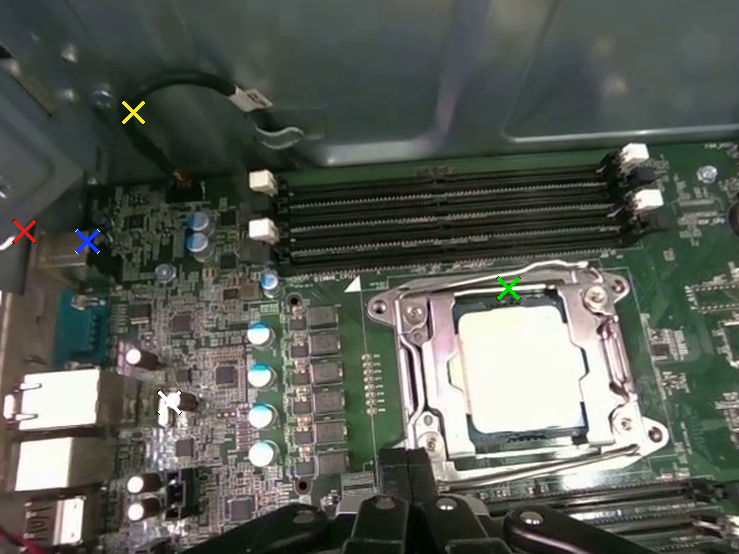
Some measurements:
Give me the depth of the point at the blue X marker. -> Estimated at 6.7 inches.
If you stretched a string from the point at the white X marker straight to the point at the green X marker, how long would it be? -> Best guess: 5.0 inches.
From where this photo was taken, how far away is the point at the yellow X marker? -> I'd estimate 6.2 inches.
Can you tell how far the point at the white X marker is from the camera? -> Around 6.5 inches.
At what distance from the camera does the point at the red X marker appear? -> Around 6.3 inches.
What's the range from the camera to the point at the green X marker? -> It's 7.2 inches away.
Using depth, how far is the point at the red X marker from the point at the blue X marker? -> Around 0.7 inches.
